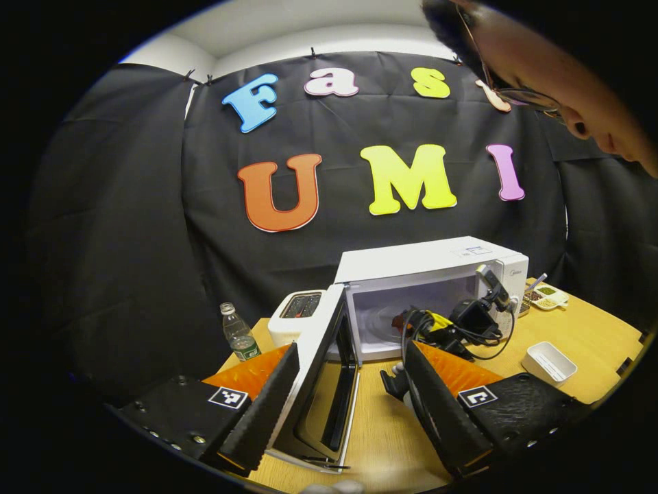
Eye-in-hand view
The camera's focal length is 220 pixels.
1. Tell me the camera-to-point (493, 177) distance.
Approx. 66.2 centimeters
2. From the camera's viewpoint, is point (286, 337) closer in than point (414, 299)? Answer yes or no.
Yes
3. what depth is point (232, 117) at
Approx. 68.4 centimeters
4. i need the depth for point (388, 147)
Approx. 70.4 centimeters
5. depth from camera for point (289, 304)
Approx. 49.4 centimeters
